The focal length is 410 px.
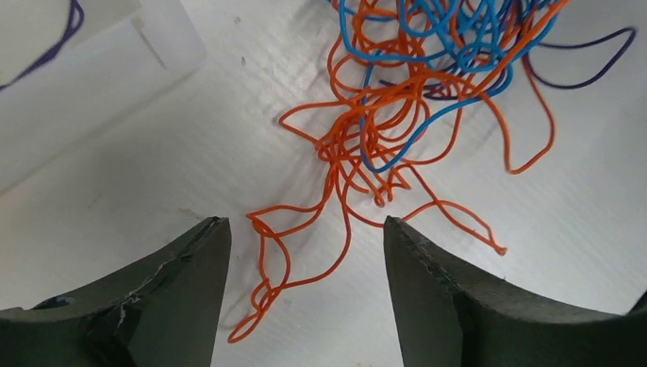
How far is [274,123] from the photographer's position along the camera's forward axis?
0.18m

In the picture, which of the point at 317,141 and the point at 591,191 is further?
the point at 591,191

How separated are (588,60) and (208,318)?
22.0 centimetres

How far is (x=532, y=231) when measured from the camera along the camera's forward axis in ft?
0.72

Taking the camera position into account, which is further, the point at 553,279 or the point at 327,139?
the point at 553,279

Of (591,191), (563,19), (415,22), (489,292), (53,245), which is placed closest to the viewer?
(489,292)

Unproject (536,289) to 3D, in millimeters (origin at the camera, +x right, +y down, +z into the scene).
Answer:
(117, 58, 228)

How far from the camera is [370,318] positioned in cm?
20.4

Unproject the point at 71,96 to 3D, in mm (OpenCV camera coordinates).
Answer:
(-86, -30, 135)

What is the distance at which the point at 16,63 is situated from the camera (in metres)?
0.15

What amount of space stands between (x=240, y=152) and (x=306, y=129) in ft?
0.10

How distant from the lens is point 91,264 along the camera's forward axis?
0.547ft

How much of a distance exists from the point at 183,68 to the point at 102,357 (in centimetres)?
12.6

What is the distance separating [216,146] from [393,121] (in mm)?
79

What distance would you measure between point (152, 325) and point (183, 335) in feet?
0.07

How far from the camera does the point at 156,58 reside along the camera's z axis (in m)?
0.14

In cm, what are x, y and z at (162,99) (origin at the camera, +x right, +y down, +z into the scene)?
(-6.6, -3.4, 16.4)

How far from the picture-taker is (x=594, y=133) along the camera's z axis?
0.22 m

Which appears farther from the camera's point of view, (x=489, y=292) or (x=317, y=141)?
(x=317, y=141)

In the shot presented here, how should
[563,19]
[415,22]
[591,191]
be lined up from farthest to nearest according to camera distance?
[591,191]
[563,19]
[415,22]

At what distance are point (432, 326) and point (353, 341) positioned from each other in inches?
4.75

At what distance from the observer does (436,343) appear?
90mm

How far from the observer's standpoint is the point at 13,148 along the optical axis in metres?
0.14
